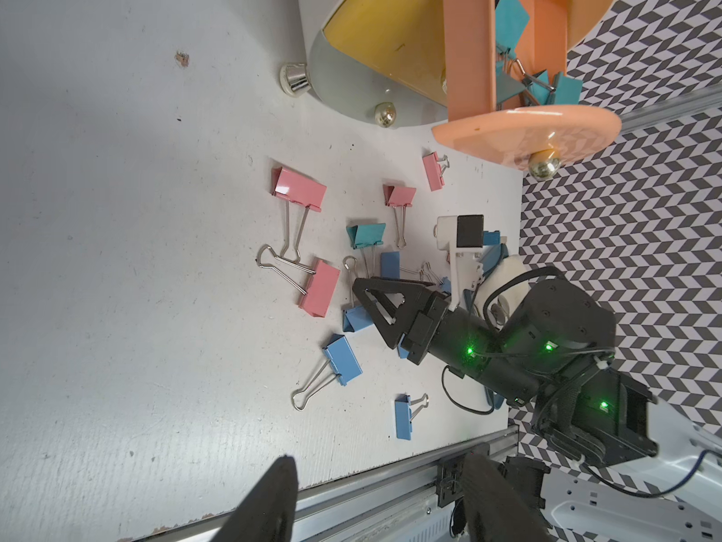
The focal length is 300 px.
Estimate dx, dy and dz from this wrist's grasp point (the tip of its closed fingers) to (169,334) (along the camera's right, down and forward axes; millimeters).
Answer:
(-147, -9, 137)

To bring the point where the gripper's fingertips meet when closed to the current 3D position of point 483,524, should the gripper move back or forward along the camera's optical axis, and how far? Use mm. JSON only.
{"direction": "back", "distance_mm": 27}

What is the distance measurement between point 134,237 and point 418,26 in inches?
9.60

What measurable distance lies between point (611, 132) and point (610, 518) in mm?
422

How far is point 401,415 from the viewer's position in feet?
1.381

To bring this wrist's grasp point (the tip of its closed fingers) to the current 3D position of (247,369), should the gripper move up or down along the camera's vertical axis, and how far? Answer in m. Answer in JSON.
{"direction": "down", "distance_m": 0.030}

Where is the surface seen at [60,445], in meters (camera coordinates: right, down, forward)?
(-0.187, 0.101, 0.184)

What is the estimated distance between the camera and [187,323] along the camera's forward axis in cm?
23.9

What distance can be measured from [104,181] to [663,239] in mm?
964

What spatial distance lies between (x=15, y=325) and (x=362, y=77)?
291mm

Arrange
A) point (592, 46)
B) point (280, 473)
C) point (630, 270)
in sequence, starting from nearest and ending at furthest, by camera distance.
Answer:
point (280, 473), point (592, 46), point (630, 270)

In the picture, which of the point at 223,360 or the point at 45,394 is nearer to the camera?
the point at 45,394

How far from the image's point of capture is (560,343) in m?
0.224

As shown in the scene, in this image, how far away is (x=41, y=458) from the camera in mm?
178

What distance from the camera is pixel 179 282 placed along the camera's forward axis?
0.236m

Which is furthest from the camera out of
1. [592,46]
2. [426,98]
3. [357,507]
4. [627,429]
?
[592,46]

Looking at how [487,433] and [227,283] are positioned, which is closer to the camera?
[227,283]

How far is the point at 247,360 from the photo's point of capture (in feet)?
0.890

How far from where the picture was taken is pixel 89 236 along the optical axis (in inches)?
7.89

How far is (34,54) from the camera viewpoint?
0.189 m

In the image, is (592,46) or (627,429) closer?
(627,429)

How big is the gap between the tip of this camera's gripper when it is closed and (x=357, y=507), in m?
0.343

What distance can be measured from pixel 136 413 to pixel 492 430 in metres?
0.686

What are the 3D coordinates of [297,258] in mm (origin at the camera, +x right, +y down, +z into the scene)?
(-64, -11, 311)

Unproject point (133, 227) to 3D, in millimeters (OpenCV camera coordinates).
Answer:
(-162, -28, 217)

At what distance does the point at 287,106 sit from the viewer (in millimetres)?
312

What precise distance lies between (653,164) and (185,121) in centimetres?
95.1
